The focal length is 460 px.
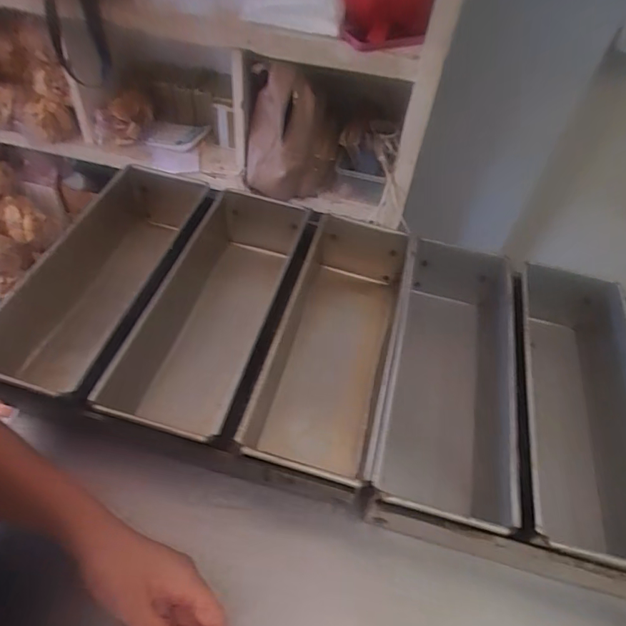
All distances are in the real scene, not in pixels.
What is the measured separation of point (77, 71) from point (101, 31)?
0.112 metres

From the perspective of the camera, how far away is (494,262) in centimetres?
54.9

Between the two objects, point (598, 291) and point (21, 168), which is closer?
point (598, 291)

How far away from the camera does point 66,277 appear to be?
0.666m

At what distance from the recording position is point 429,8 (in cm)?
80.2

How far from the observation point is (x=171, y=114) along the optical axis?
136.5cm

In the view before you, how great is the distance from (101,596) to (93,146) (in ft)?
3.870

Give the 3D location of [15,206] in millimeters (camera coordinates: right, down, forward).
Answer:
(-847, -302, 1300)

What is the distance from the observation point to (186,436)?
0.378 metres

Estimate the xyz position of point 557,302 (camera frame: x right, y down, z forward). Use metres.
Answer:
(0.308, -0.013, 0.574)

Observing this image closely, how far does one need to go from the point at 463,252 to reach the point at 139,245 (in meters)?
0.447

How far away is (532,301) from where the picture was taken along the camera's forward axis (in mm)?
584

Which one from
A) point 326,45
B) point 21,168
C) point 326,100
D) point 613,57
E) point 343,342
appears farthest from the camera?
point 21,168

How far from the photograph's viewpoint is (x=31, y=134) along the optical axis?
120.3 cm

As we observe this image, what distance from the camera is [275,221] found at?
589mm

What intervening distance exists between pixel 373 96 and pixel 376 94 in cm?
1.7

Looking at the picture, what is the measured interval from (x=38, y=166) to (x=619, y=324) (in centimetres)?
148.3

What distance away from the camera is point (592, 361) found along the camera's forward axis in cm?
55.7

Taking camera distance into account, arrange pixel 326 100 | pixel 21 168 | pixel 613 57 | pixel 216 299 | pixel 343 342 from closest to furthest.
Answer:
pixel 343 342 → pixel 216 299 → pixel 613 57 → pixel 326 100 → pixel 21 168

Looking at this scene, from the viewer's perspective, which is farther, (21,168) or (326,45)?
(21,168)

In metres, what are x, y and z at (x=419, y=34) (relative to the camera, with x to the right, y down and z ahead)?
(0.215, -0.563, 0.923)

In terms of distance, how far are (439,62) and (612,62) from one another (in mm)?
491

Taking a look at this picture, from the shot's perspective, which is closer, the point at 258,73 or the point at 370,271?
the point at 370,271
